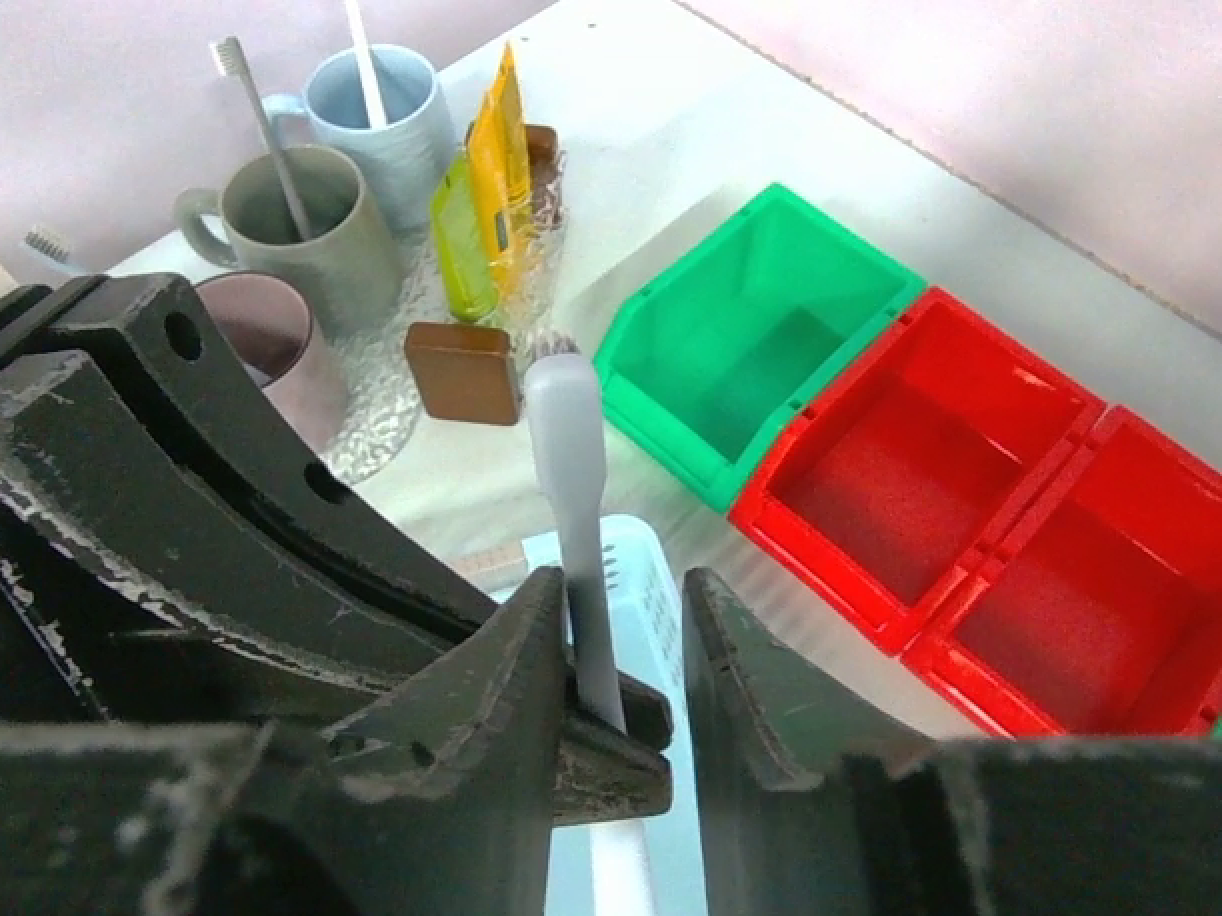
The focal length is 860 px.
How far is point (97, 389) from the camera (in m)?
0.114
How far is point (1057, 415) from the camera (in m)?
0.490
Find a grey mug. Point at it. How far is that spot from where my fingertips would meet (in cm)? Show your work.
Where the fingertips would meet: pixel (621, 583), depth: about 14.9 cm
Grey mug: pixel (345, 269), depth: about 53.4 cm
Forward = object depth - fingertip depth = 53.4 - 14.9 = 38.5 cm
Right of the fingertips: about -17.4 cm
Down from the fingertips: about -15.1 cm
Straight-line distance = sqrt(forward^2 + right^2 + down^2) = sqrt(38.5^2 + (-17.4)^2 + (-15.1)^2) = 44.9 cm
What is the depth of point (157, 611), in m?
0.113
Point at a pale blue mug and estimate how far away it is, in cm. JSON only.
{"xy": [403, 151], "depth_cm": 57.0}
